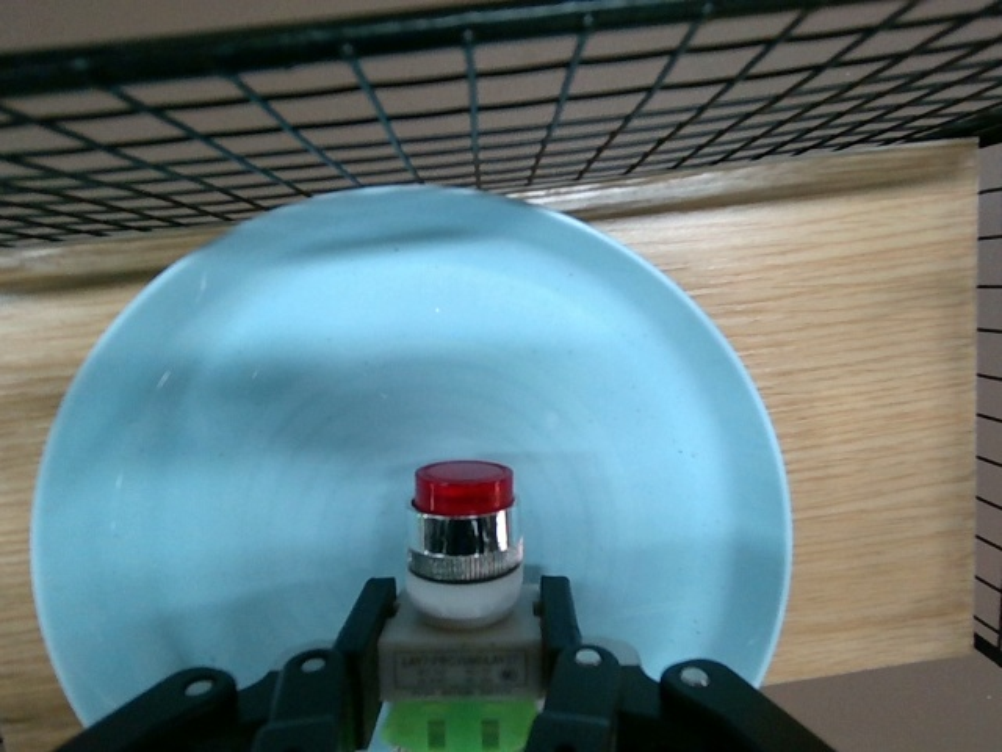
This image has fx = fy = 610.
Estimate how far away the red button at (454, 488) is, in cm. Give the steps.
Physical span ≈ 2.3 cm
Edge pixels: (415, 488), (512, 488)
Span in the image = 512 - 415 = 97 px
Distance from the camera = focal length × physical span / span in the image = 610 × 2.3 / 97 = 14.5 cm
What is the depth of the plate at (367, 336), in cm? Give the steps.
Physical span ≈ 17.4 cm
Edge pixels: (41, 467), (770, 421)
Span in the image = √((770 - 41)² + (467 - 421)²) = 730 px
Distance from the camera = focal length × physical span / span in the image = 610 × 17.4 / 730 = 14.5 cm
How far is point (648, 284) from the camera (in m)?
0.144
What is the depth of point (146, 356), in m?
0.141
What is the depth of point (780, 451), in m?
0.153
